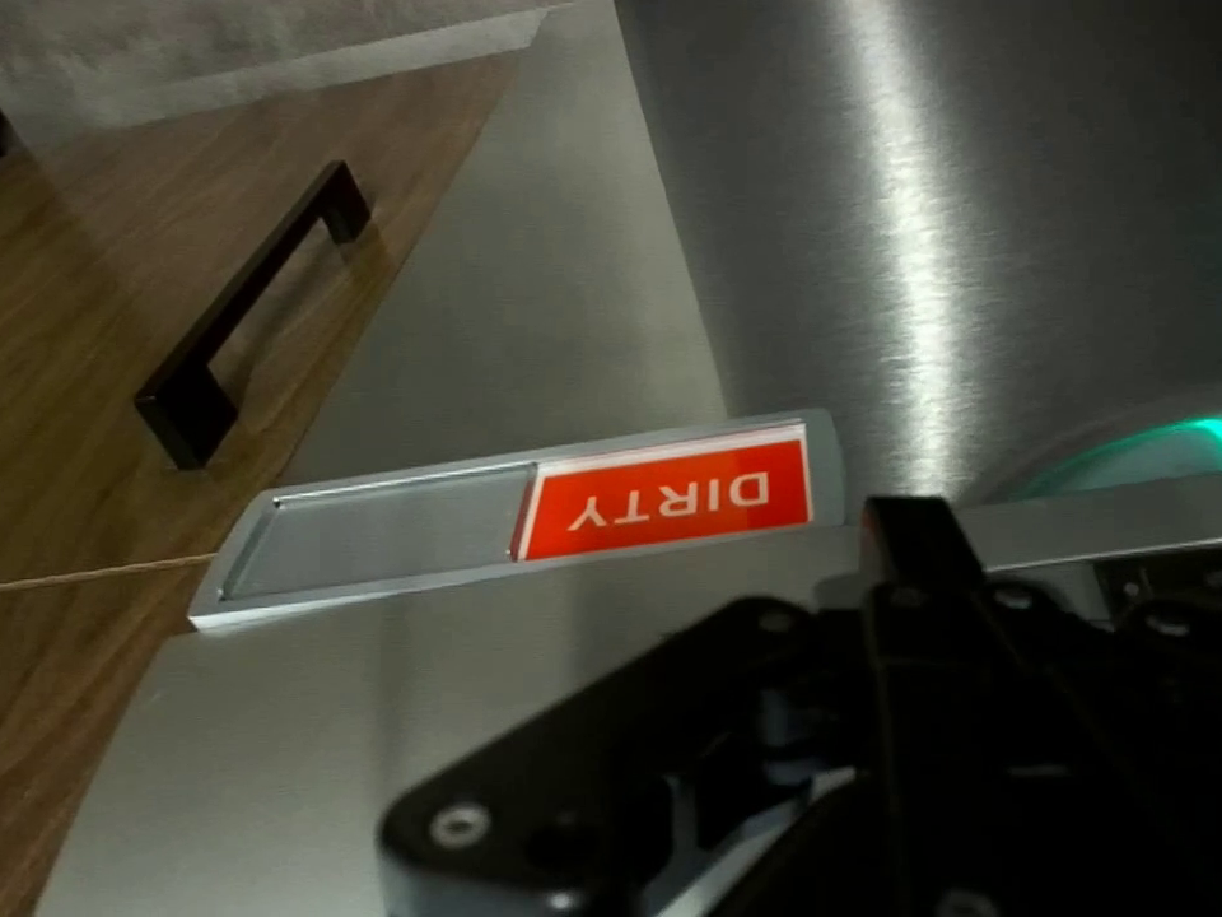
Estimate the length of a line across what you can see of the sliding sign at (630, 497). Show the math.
Real span ~ 7.9 cm
Edges: (524, 512), (810, 472)
Span in the image = sqrt((810 - 524)**2 + (512 - 472)**2) = 289 px
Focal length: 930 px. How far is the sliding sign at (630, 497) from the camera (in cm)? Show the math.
Distance = focal length * real span / span in the image = 930 * 7.9 / 289 = 25.4 cm
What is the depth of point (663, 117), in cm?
51.0
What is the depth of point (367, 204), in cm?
53.7
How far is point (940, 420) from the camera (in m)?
0.268
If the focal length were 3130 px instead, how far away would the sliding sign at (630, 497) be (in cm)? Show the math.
Distance = focal length * real span / span in the image = 3130 * 7.9 / 289 = 85.6 cm
